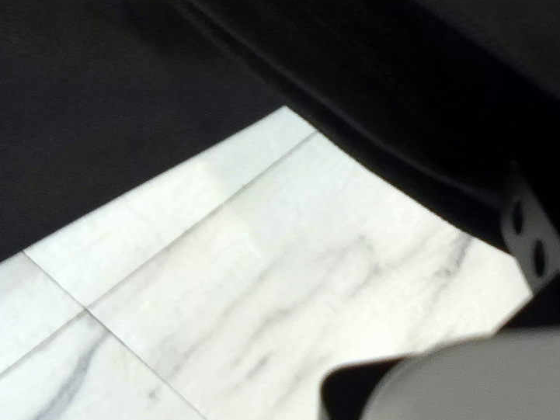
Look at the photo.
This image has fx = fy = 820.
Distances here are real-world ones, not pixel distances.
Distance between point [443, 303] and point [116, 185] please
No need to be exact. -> Point [443, 303] and point [116, 185] are 0.16 metres apart.
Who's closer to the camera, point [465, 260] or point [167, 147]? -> Of point [465, 260] and point [167, 147], the one in front from the camera's view is point [167, 147].
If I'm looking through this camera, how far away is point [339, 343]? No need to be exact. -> Point [339, 343] appears at a camera distance of 0.33 metres.
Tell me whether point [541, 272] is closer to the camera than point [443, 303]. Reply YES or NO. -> YES.
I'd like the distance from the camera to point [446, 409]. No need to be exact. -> From the viewpoint of this photo, point [446, 409] is 0.08 metres away.
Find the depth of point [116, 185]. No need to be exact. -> Point [116, 185] has a depth from the camera of 0.24 metres.
